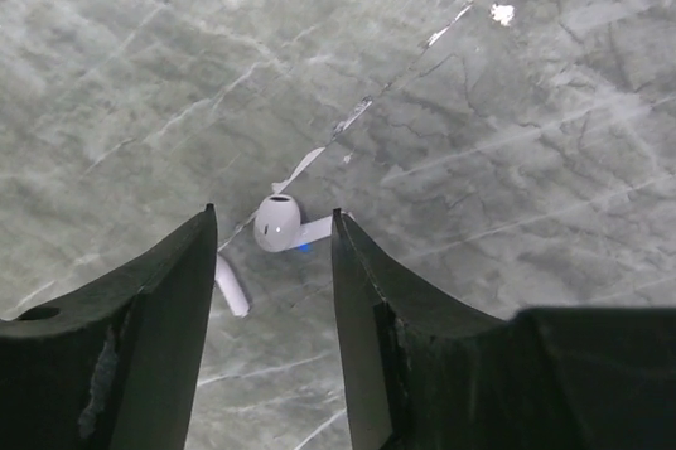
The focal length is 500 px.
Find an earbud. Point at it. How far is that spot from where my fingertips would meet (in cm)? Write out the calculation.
Where the fingertips would meet: at (271, 225), depth ≈ 14.9 cm
Earbud: at (281, 230), depth ≈ 15.7 cm
Forward = object depth − fingertip depth = 15.7 − 14.9 = 0.8 cm
Right of the fingertips ≈ 0.3 cm
Down from the fingertips ≈ 0.2 cm
Distance = √(forward² + right² + down²) = √(0.8² + 0.3² + 0.2²) = 0.9 cm
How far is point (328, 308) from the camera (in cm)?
17.7
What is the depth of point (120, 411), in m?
0.069
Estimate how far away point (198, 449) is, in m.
0.207
